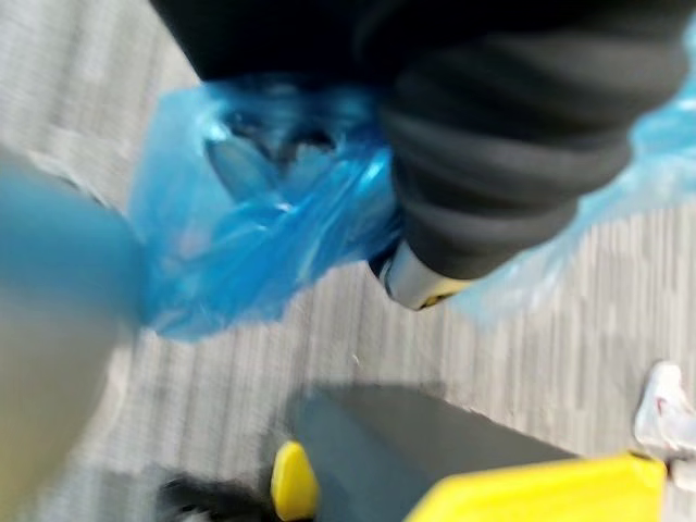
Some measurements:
The point at (165, 204) is at a depth of four inches.
Depth-wise, of the point at (160, 92) and the bag at (251, 218), the nearer is the bag at (251, 218).
The depth gap between the point at (559, 476) and the farther point at (37, 114) is seven inches.
